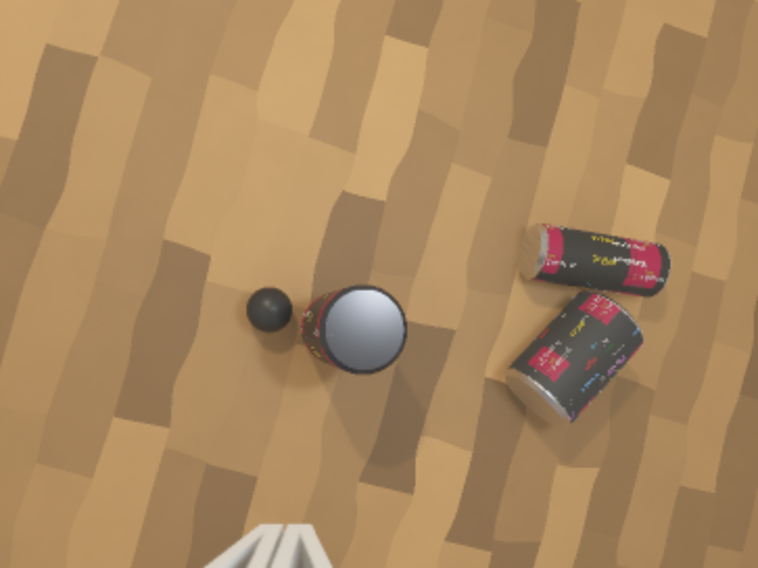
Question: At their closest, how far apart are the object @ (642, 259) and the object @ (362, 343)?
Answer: 14.8cm

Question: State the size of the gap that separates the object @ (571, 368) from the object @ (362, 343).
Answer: 12.4cm

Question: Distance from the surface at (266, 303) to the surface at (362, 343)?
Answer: 10.9cm

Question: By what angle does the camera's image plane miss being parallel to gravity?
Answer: 76 deg

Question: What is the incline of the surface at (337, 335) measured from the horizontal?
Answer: 2 deg

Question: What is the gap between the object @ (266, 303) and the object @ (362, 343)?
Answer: 1.1cm

